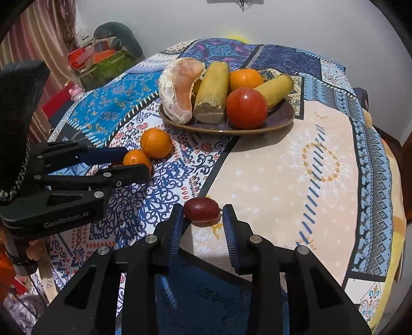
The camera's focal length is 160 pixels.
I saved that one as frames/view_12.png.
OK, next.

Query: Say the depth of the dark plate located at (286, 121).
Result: 0.155 m
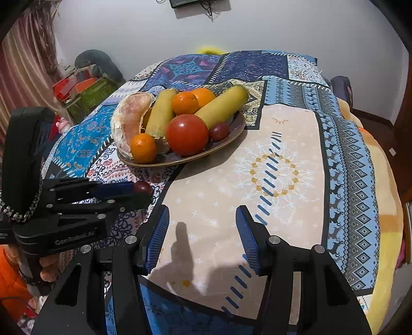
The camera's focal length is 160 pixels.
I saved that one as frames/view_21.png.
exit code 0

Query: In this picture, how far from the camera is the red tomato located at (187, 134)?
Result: 0.160 m
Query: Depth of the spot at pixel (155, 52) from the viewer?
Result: 1.025 m
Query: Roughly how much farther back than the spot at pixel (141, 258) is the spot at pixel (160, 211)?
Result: 0.040 m
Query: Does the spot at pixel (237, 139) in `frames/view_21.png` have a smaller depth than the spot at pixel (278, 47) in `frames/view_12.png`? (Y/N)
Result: Y
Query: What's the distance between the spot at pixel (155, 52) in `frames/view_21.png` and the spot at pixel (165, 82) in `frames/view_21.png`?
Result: 1.053 m
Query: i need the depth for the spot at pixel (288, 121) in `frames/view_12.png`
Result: 0.153 m
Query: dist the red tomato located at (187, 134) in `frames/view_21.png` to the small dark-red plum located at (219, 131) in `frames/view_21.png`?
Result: 0.047 m
